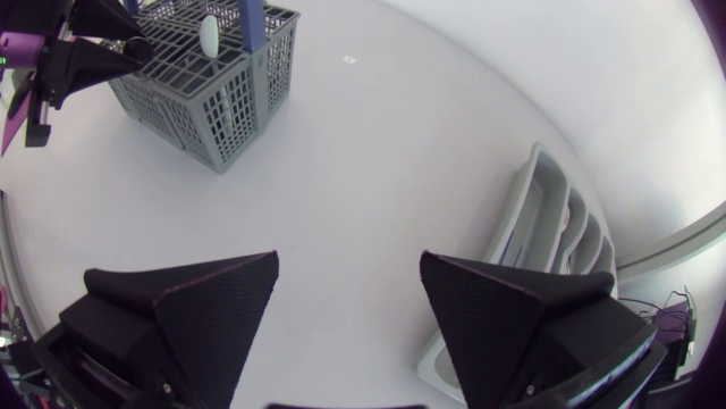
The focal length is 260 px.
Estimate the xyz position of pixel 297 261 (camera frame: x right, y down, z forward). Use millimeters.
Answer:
(-52, 66, 233)

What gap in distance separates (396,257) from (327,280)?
0.244 ft

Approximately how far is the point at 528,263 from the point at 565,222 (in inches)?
5.03

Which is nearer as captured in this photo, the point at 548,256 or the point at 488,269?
the point at 488,269

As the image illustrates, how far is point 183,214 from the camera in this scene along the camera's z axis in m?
0.223

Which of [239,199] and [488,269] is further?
[239,199]

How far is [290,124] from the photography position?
0.293 m

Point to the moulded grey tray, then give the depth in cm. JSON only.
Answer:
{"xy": [533, 215], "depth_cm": 32.4}

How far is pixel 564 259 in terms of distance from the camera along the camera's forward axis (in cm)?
28.0

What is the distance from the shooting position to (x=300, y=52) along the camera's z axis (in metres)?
0.350

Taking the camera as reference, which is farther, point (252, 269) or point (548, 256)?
point (548, 256)

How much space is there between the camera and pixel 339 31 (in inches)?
15.63

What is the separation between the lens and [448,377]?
0.191 m

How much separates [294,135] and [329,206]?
9.4cm

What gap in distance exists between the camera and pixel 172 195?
8.94 inches

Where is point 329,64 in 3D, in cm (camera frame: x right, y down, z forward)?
(-3.5, -19.0, 35.1)

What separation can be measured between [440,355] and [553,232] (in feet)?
0.704

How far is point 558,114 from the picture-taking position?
0.448 metres
